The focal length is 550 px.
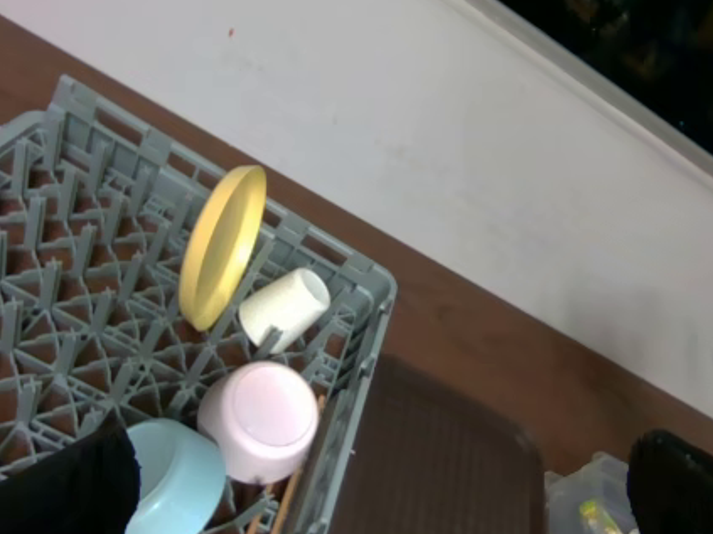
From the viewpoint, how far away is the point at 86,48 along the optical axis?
2.608ft

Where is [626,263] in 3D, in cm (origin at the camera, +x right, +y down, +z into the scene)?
(42.9, -0.5, 85.1)

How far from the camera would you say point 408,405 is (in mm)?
725

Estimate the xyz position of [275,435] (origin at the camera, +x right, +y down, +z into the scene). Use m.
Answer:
(-0.075, 0.156, 0.511)

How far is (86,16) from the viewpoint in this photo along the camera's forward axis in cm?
76.3

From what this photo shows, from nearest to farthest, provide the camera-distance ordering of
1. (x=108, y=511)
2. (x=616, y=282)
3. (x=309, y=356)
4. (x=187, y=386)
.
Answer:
1. (x=108, y=511)
2. (x=187, y=386)
3. (x=309, y=356)
4. (x=616, y=282)

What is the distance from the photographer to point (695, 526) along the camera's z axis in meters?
0.08

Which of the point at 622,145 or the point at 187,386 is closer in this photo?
the point at 187,386

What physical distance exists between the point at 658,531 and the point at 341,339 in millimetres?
637

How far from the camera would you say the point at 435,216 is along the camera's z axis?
2.847 feet

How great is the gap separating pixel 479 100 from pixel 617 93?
0.19 meters

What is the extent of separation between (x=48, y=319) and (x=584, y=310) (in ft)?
2.62

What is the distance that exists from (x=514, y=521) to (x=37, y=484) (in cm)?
73.5

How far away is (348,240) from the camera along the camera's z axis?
2.820ft

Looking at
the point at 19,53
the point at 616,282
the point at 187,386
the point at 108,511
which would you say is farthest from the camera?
the point at 616,282

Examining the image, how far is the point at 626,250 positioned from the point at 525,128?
0.879 ft

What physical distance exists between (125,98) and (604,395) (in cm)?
91.4

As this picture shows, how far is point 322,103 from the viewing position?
777mm

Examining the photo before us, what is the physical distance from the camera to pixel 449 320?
2.836 ft

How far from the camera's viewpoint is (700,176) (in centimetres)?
72.8

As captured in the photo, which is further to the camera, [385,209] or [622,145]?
[385,209]

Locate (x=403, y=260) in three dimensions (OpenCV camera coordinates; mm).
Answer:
(78, -11, 899)
